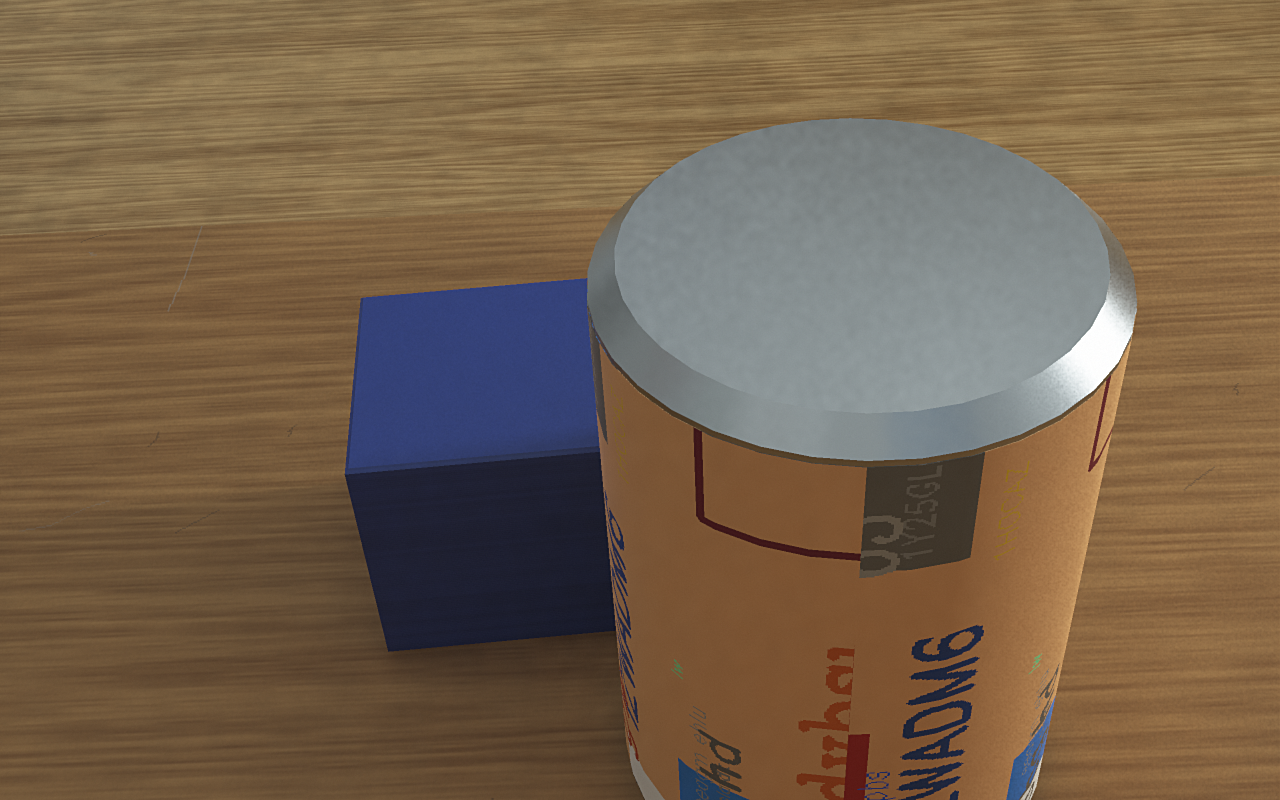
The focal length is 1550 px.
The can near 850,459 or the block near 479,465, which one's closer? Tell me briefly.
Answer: The can is closest.
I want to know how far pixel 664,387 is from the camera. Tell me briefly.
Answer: 19.3 centimeters from the camera.
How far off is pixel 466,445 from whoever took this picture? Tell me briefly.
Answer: Maybe 27.1 centimeters.
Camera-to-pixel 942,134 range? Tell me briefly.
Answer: Somewhere near 22.8 centimeters.
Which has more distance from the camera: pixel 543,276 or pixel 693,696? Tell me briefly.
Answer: Pixel 543,276, it's more distant.
